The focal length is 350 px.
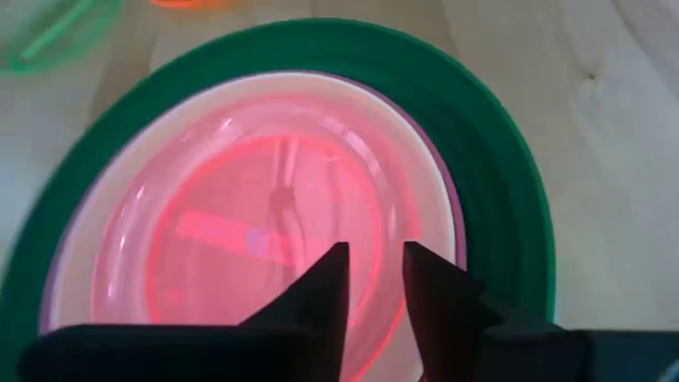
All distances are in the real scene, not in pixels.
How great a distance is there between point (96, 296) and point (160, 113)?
10.5cm

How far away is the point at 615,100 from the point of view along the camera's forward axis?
18.4 cm

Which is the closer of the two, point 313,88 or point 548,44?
point 313,88

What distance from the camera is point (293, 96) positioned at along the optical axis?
189 mm

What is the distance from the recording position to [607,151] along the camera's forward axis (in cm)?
17.3

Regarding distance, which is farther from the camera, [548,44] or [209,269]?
[548,44]

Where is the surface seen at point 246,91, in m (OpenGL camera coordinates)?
(-0.051, 0.055, -0.193)

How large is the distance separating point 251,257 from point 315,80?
0.10 meters

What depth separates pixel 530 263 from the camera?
128mm

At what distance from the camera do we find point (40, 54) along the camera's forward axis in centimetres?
34.3

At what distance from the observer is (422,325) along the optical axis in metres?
0.08

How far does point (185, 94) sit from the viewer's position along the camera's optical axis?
0.21 meters

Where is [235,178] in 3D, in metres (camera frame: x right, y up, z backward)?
(-0.058, 0.007, -0.193)

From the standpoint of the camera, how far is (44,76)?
32.5 centimetres

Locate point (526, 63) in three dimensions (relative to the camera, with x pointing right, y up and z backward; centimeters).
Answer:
(11.3, 7.7, -20.7)

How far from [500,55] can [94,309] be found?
0.26 m

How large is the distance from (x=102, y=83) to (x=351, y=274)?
11.24 inches

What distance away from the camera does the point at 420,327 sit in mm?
86

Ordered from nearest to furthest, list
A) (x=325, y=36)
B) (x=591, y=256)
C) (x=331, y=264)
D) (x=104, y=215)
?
(x=331, y=264), (x=591, y=256), (x=104, y=215), (x=325, y=36)

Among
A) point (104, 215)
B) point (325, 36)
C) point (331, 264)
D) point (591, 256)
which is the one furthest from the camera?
point (325, 36)

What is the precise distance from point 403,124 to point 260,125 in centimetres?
8.0

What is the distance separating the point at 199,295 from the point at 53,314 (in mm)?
68
